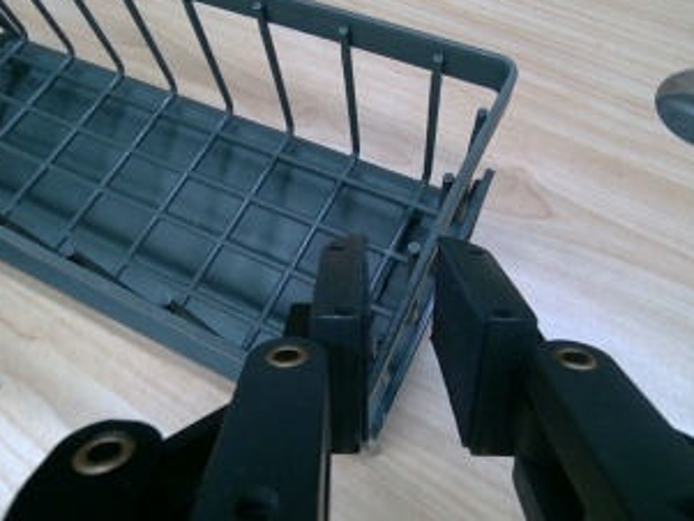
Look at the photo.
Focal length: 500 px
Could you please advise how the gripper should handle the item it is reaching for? Close the jaws firmly around the end wall of the rack and lift slowly, keeping it level so the far end doesn't drag.
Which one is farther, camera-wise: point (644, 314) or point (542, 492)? Point (644, 314).
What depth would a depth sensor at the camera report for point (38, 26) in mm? About 292 millimetres.
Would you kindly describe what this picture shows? A black two-fingered gripper is positioned with its jaws on either side of the end of a dark grey wire rack, which sits on a pale wood-grain surface.
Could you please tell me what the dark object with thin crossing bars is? It is a wire dish rack or basket with a solid tray underneath.
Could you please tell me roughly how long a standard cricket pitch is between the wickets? About 20 metres (22 yards).
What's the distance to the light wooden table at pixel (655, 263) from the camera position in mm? About 202 millimetres.
